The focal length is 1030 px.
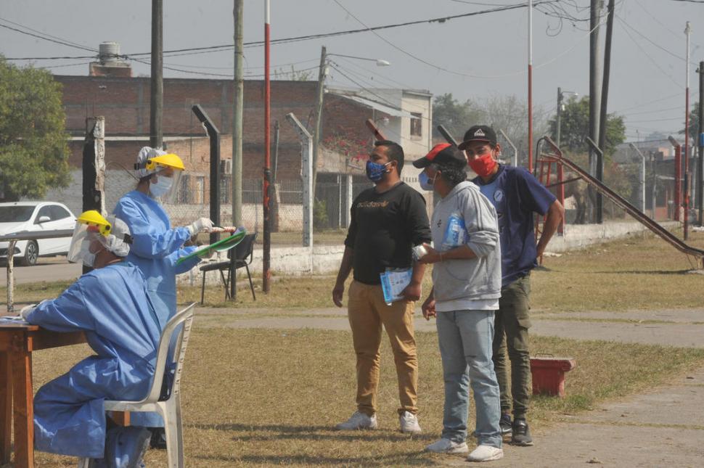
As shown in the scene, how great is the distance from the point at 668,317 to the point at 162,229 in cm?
989

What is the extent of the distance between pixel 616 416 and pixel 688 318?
7.03 metres

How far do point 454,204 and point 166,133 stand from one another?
4908cm

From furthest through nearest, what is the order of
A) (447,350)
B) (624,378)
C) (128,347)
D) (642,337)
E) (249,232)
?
(249,232) > (642,337) > (624,378) > (447,350) > (128,347)

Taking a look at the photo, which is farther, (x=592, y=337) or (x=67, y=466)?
(x=592, y=337)

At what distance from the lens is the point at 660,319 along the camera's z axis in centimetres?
1391

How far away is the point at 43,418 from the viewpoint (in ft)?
17.3

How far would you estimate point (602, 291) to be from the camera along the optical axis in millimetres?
17953

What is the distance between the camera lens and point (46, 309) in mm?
5215

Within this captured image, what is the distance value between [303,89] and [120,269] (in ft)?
161

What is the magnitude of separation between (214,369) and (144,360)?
4.55 m

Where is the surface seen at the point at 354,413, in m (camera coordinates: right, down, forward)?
(0.02, 1.28, 7.34)

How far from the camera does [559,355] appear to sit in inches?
416

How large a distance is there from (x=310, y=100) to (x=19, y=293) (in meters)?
37.5

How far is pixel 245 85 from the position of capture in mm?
53969

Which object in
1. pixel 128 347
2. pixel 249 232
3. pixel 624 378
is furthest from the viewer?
pixel 249 232

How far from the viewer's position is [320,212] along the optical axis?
3269cm

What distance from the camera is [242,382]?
9133 mm

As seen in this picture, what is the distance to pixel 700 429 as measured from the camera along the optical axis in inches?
279

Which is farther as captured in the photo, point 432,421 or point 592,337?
point 592,337

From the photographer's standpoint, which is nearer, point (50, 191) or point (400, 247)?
point (400, 247)

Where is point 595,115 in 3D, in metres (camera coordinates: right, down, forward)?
(8.46, -4.13, 35.62)

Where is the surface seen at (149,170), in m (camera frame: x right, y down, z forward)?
(-1.20, -0.38, 6.11)
